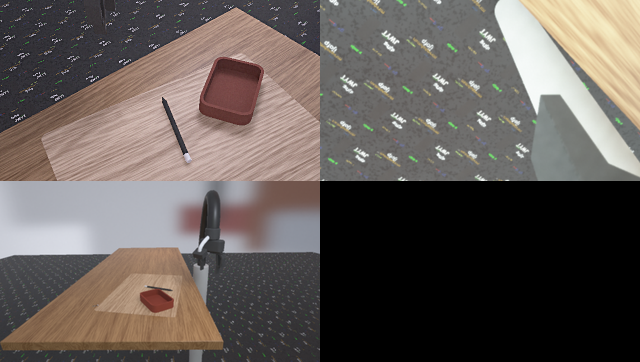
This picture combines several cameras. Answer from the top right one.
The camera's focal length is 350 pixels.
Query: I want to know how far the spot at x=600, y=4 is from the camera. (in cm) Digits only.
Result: 16.9
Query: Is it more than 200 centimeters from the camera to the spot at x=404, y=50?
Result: no
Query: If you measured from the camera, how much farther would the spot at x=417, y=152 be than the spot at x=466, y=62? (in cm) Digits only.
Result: 16.2
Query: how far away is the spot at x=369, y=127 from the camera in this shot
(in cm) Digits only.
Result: 117.0
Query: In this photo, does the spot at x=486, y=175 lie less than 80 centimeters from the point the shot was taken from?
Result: no
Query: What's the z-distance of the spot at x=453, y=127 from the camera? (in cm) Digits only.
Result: 120.5
